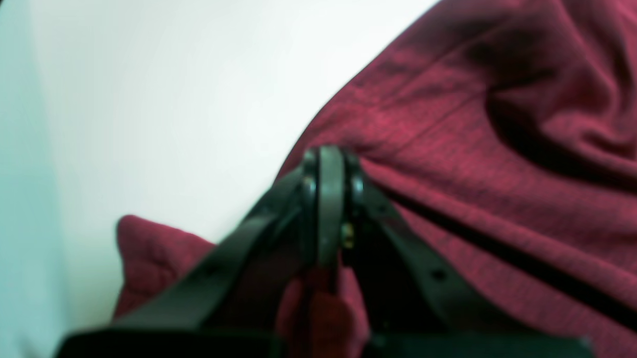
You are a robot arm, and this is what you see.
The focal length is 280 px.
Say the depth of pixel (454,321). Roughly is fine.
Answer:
Around 5 centimetres
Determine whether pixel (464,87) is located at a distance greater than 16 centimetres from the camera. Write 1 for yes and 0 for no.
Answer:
0
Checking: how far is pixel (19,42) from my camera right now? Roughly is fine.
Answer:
Around 12 centimetres
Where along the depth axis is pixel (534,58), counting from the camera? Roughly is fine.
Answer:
Around 10 centimetres
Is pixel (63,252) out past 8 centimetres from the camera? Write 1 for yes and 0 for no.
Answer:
1
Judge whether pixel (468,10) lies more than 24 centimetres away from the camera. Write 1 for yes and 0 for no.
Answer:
0
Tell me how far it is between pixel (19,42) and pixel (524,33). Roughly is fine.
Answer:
Around 21 centimetres
